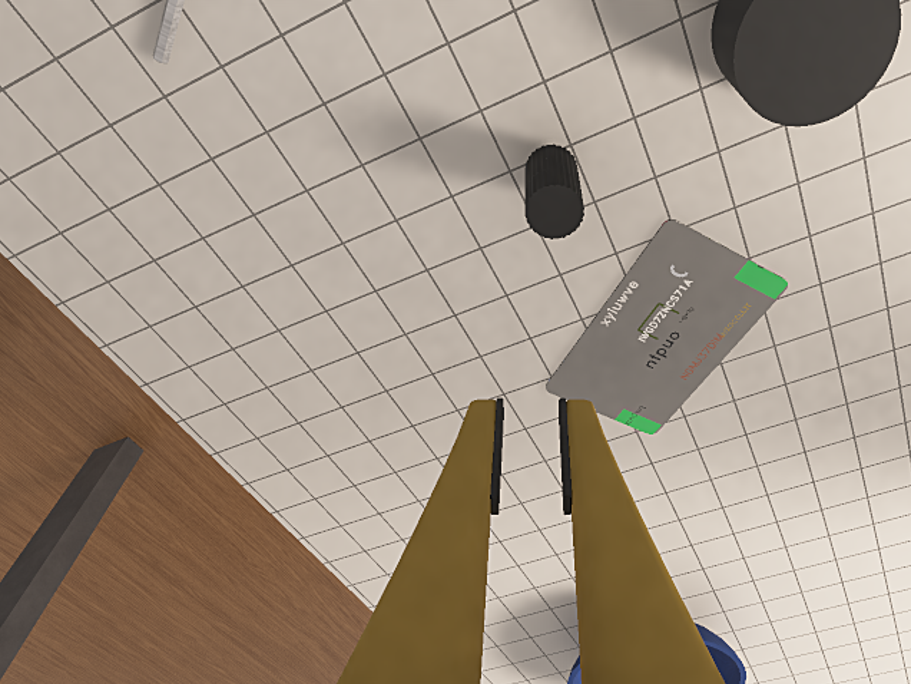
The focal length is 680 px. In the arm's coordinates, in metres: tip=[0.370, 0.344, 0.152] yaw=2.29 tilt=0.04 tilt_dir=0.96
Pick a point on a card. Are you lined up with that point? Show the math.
Card: pixel (665, 327)
Going straight down, the gripper lands at: (528, 181)
Gap right in the image ≈ 0.051 m
Gap up in the image ≈ -0.057 m
Image right, in the arm's axes = (cos(yaw), sin(yaw)) = (cos(2.29), sin(2.29)) = (-0.659, 0.752)
Image up, in the arm's axes = (-sin(yaw), cos(yaw)) = (-0.752, -0.659)
Move = gap right * image right + gap up * image up = 0.051 * (-0.659, 0.752) + (-0.057) * (-0.752, -0.659) = (0.009, 0.076) m
Goal = tip + move = (0.370, 0.344) + (0.009, 0.076) = (0.379, 0.420) m
Distance to move = sqrt(0.009^2 + 0.076^2) = 0.077 m
Lined up (within 0.02 m)? 0.077 >= 0.02, so no
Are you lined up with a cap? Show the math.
Cap: pixel (553, 192)
Going straight down, the gripper lands at: (528, 181)
Gap right in the image ≈ 0.007 m
Gap up in the image ≈ 0.010 m
Image right, in the arm's axes = (cos(yaw), sin(yaw)) = (cos(2.29), sin(2.29)) = (-0.659, 0.752)
Image up, in the arm's axes = (-sin(yaw), cos(yaw)) = (-0.752, -0.659)
Move = gap right * image right + gap up * image up = 0.007 * (-0.659, 0.752) + 0.010 * (-0.752, -0.659) = (-0.012, -0.001) m
Goal = tip + move = (0.370, 0.344) + (-0.012, -0.001) = (0.358, 0.343) m
Distance to move = sqrt((-0.012)^2 + (-0.001)^2) = 0.012 m
Lined up (within 0.02 m)? 0.012 < 0.02, so yes
